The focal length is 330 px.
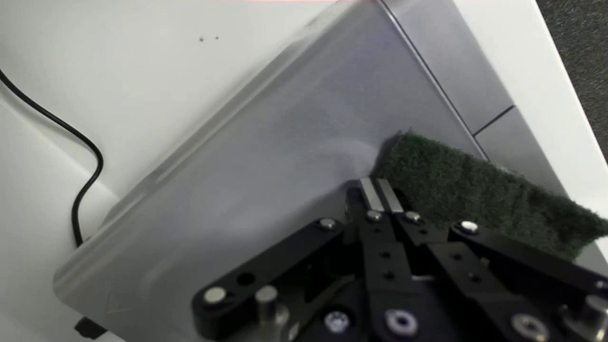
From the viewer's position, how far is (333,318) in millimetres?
78

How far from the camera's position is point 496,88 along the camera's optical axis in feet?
0.479

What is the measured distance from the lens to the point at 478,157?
0.160m

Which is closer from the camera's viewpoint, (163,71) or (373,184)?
(373,184)

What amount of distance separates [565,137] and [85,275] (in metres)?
0.535

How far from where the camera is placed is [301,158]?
0.163 metres

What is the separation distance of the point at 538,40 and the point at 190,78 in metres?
0.409

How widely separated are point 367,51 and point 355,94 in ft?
0.062

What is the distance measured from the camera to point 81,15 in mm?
368

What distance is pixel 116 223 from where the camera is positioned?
19.7 cm

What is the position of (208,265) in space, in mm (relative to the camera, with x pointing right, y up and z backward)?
(-54, -56, -194)

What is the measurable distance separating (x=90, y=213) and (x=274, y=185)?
1.227 ft

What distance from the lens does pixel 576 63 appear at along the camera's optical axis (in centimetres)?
129.0

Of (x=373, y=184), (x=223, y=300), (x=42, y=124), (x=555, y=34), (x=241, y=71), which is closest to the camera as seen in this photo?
(x=223, y=300)

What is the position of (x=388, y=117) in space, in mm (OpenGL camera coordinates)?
(42, 25, -152)

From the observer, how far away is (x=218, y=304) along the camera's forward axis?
84 mm

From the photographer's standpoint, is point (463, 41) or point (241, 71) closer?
point (463, 41)

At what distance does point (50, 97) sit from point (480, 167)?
48.2 cm

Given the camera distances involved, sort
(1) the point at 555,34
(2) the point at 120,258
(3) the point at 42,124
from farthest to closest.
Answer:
(1) the point at 555,34, (3) the point at 42,124, (2) the point at 120,258

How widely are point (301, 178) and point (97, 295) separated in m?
0.156

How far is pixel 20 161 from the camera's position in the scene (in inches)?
15.60

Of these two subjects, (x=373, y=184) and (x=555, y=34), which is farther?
(x=555, y=34)

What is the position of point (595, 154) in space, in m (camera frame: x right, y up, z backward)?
(0.392, 0.021, -0.431)
